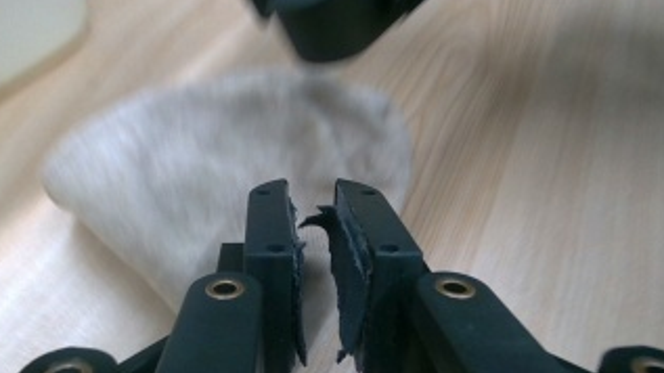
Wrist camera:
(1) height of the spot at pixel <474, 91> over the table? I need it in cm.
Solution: 0.0
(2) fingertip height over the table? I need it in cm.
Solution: 3.2
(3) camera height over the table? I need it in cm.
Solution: 12.6
